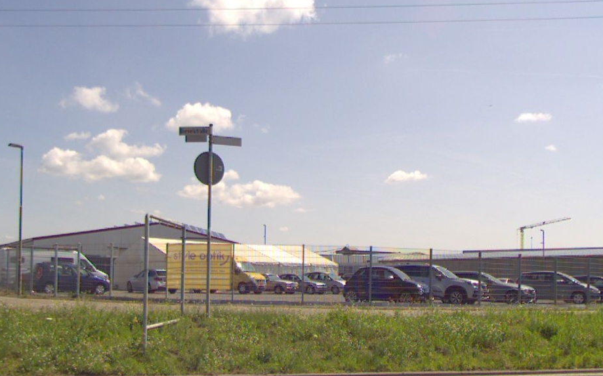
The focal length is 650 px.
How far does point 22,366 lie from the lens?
27.0 ft

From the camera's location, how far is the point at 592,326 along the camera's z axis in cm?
1286

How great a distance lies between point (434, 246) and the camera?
2478 cm

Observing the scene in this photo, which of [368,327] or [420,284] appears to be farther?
[420,284]

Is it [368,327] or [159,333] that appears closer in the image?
[159,333]

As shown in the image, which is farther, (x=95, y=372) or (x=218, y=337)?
(x=218, y=337)

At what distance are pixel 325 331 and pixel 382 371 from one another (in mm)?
1549

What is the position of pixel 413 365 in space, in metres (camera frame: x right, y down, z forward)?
(1.73, 2.64, 9.84)

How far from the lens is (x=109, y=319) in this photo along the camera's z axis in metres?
10.8

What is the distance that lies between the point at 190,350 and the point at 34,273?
81.7 feet

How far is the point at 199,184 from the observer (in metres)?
11.2

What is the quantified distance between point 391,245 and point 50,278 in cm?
1376

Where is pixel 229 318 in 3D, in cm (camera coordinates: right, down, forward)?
(-128, 221, 1125)

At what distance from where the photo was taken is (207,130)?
12.0 m

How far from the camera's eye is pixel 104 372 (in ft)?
27.6

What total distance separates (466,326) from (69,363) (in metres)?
6.78

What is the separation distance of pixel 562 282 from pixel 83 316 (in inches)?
1085

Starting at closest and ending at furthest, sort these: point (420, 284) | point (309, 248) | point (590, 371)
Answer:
point (590, 371) < point (420, 284) < point (309, 248)

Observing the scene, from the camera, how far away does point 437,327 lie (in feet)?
37.5

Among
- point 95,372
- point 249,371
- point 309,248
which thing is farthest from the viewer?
point 309,248

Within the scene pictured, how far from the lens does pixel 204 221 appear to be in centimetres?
1177

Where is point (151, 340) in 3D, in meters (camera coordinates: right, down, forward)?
(-2.17, 2.12, 9.07)

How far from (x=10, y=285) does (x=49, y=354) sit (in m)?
23.3
